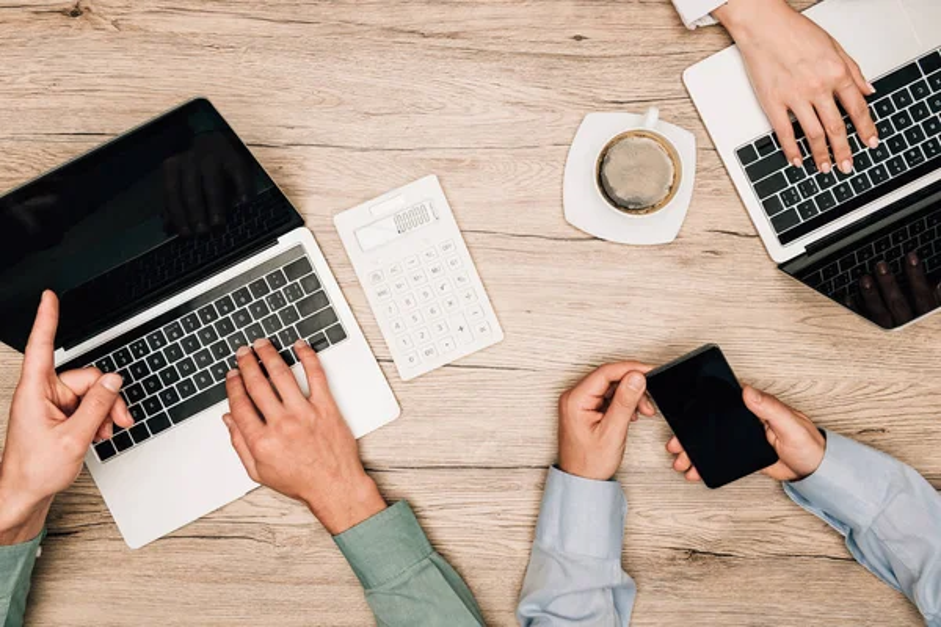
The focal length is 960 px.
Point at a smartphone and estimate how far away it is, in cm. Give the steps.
Location: (711, 416)
Opposite edges: (675, 361), (747, 474)
Size in pixels = √((747 - 675)² + (474 - 361)²) = 134 px
Physical size ≈ 13.2 cm
Distance = focal length × physical size / size in pixels = 960 × 13.2 / 134 = 94.6 cm
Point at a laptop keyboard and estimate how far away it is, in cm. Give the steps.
Location: (210, 344)
Opposite edges: (94, 447), (317, 281)
Size in pixels = √((317 - 94)² + (447 - 281)²) = 278 px
Physical size ≈ 27.9 cm
Distance = focal length × physical size / size in pixels = 960 × 27.9 / 278 = 96.3 cm
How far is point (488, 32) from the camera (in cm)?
97.6
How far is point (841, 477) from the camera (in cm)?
97.3
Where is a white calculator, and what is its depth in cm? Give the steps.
Location: (419, 278)
Opposite edges: (385, 195), (454, 359)
Size in pixels = √((454 - 385)² + (359 - 195)²) = 178 px
Physical size ≈ 18.1 cm
Distance = focal length × physical size / size in pixels = 960 × 18.1 / 178 = 97.6 cm
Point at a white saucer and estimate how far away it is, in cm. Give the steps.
Location: (593, 199)
Opposite edges: (579, 127), (673, 239)
Size in pixels = √((673 - 579)² + (239 - 127)²) = 146 px
Physical size ≈ 14.8 cm
Distance = focal length × physical size / size in pixels = 960 × 14.8 / 146 = 97.3 cm
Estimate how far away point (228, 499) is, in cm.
98.6
